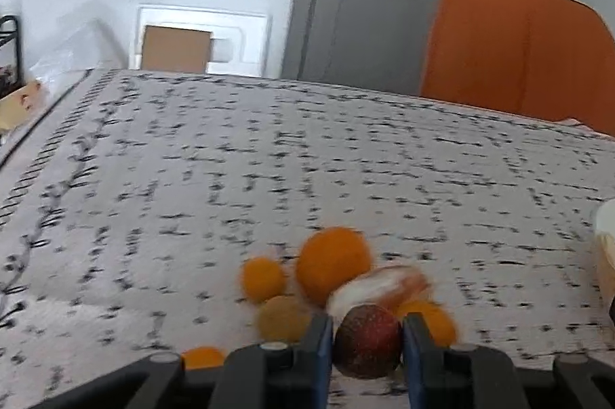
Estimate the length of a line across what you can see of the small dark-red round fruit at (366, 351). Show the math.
Real size ≈ 2.1 cm
Edge pixels: (360, 378), (377, 305)
Size in pixels = √((377 - 360)² + (378 - 305)²) = 75 px
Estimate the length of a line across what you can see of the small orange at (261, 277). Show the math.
Real size ≈ 2.4 cm
Edge pixels: (242, 286), (283, 269)
Size in pixels = √((283 - 242)² + (286 - 269)²) = 44 px
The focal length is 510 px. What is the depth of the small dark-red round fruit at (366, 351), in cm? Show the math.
Depth = focal length · real size / size in pixels = 510 · 2.1 / 75 = 14.3 cm
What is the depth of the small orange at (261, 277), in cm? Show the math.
Depth = focal length · real size / size in pixels = 510 · 2.4 / 44 = 27.8 cm
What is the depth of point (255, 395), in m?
0.081
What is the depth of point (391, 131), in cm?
47.9
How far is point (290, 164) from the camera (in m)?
0.388
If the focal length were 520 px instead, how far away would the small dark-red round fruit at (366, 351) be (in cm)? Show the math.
Depth = focal length · real size / size in pixels = 520 · 2.1 / 75 = 14.6 cm
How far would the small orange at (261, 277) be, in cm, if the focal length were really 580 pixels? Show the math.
Depth = focal length · real size / size in pixels = 580 · 2.4 / 44 = 31.6 cm
